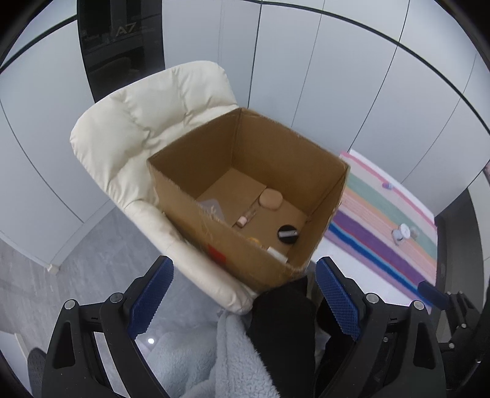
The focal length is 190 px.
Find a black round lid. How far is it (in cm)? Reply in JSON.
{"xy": [287, 234], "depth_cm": 47.1}
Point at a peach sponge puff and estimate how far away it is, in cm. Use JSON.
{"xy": [269, 199], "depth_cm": 52.4}
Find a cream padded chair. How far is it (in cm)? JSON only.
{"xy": [147, 122], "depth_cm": 40.8}
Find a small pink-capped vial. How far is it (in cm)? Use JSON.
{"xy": [243, 220], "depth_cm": 47.2}
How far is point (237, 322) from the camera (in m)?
0.30
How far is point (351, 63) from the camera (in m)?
0.73
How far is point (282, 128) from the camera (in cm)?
39.7
